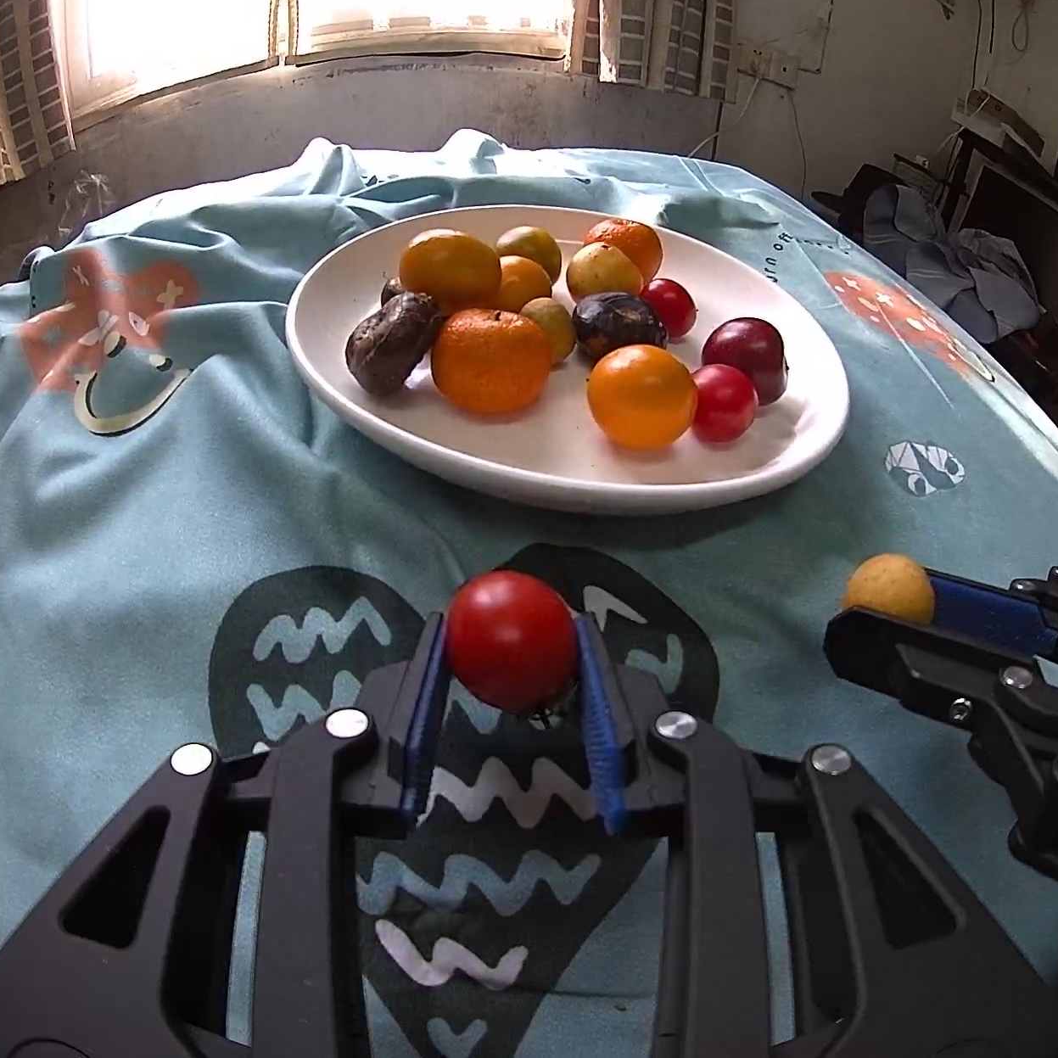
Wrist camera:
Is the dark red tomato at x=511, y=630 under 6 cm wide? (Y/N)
Y
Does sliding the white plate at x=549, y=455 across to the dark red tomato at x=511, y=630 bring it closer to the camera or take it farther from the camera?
closer
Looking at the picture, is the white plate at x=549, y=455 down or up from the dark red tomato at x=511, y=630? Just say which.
up
